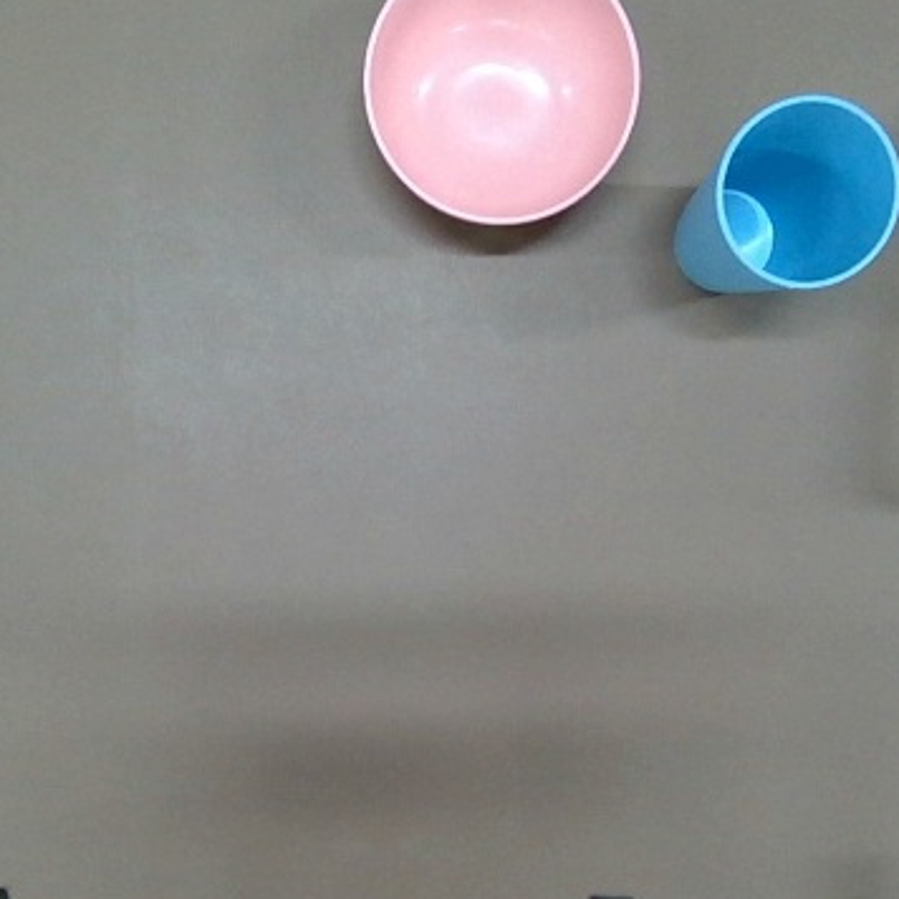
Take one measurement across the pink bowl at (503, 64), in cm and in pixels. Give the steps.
Physical span ≈ 13.6 cm
Opposite edges: (364, 88), (637, 88)
Span in the image = 637 - 364 = 273 px
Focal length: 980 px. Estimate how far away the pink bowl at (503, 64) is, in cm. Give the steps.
Distance from the camera = focal length × physical span / span in the image = 980 × 13.6 / 273 = 48.8 cm
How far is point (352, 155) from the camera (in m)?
0.527
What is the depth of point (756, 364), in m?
0.541
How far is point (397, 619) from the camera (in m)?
0.556
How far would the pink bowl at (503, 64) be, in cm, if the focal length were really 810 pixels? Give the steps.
Distance from the camera = focal length × physical span / span in the image = 810 × 13.6 / 273 = 40.4 cm
